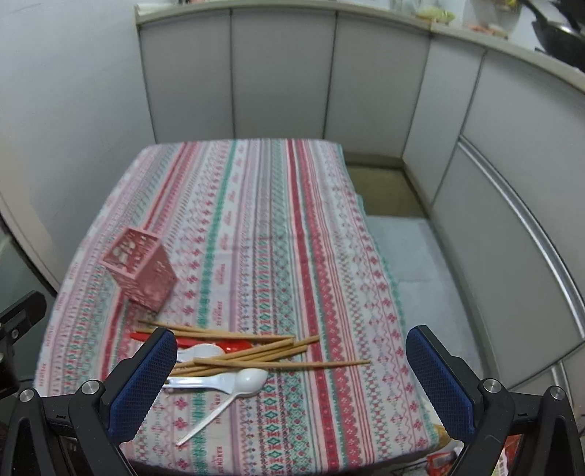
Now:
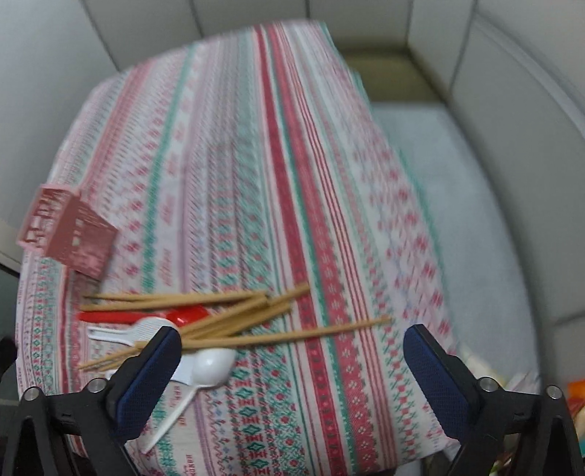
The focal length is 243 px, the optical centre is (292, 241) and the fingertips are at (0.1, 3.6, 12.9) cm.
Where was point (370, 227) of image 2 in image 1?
[360, 305]
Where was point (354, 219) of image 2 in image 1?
[350, 300]
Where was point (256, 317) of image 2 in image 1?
[283, 352]
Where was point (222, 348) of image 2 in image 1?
[258, 368]
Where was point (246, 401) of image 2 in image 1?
[271, 407]
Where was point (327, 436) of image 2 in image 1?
[326, 434]
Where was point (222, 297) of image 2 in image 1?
[259, 337]
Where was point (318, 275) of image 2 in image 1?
[325, 331]
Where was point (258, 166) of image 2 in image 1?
[288, 256]
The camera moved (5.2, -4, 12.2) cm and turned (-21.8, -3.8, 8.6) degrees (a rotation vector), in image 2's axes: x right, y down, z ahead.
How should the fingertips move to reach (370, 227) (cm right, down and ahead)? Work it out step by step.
In image 1: (360, 305)
Lens distortion: too large to triangulate
Depth: about 22.0 cm
Right of the camera: about 7.4 cm
Down from the camera: about -1.3 cm
Offset = (right, down, depth) - fingertips = (7.4, -1.3, 22.0) - (0.1, 3.6, 12.9) = (7.3, -4.9, 9.1) cm
Between the fingers? no
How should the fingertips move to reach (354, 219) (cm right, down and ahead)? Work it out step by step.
In image 1: (350, 300)
Lens distortion: too large to triangulate
Depth: about 22.4 cm
Right of the camera: about 5.9 cm
Down from the camera: about -2.0 cm
Offset = (right, down, depth) - fingertips = (5.9, -2.0, 22.4) - (0.1, 3.6, 12.9) = (5.8, -5.6, 9.5) cm
Between the fingers? no
